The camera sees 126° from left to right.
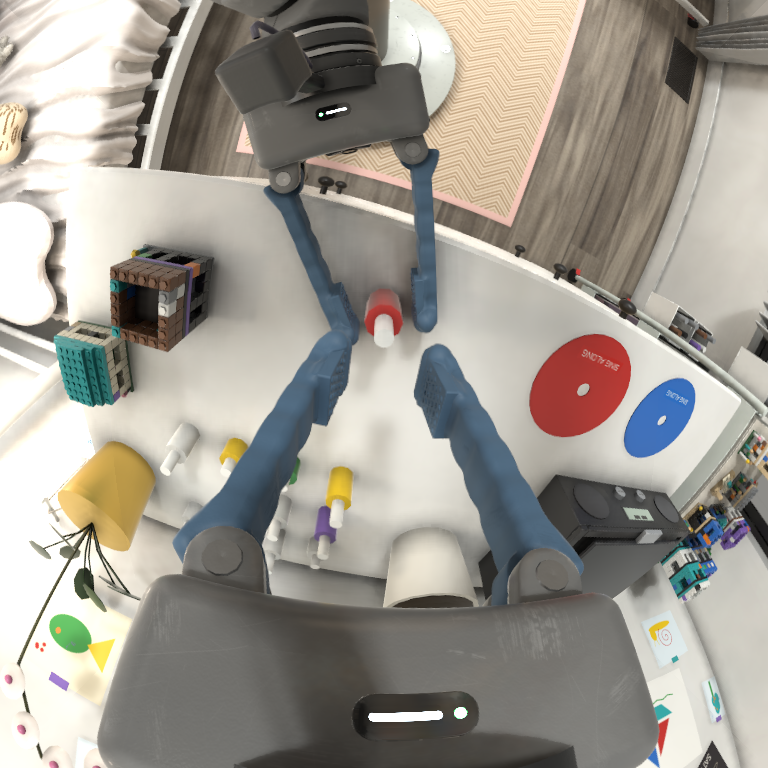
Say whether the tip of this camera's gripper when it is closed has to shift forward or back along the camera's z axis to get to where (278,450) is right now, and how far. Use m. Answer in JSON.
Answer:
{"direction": "back", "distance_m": 0.076}

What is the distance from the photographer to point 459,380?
154 mm

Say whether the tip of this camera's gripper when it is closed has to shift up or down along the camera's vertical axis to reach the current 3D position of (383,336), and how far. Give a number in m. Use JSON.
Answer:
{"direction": "up", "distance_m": 0.020}

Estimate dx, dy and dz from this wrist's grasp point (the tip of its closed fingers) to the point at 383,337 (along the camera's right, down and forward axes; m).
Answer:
(0.000, -0.019, 0.031)

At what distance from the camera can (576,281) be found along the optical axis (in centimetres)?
102.7

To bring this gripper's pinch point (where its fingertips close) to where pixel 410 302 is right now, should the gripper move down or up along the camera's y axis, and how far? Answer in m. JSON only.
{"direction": "up", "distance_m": 0.055}

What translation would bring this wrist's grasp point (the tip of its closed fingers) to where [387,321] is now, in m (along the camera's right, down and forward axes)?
(0.002, -0.031, 0.041)

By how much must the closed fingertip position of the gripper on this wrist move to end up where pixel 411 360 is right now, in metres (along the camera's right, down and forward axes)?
(0.023, -0.011, 0.116)

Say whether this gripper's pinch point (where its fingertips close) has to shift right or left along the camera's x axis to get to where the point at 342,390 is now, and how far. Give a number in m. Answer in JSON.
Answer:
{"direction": "left", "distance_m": 0.021}

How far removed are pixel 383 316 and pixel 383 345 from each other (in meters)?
0.025

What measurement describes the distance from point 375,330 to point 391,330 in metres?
0.010

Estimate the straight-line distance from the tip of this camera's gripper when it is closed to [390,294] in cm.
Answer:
9.1

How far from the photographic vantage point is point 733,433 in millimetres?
393

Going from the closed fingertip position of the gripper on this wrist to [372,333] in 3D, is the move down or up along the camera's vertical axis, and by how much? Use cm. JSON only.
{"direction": "up", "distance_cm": 2.6}

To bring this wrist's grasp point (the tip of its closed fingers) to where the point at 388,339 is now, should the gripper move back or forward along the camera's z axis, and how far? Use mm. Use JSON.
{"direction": "forward", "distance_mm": 32}

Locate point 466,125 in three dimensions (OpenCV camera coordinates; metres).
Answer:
(0.245, -0.768, 0.818)

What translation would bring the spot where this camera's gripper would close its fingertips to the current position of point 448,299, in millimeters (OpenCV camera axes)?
(50, -58, 88)

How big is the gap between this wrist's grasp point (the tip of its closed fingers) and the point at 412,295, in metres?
0.091

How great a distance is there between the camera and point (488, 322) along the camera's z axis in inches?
10.79
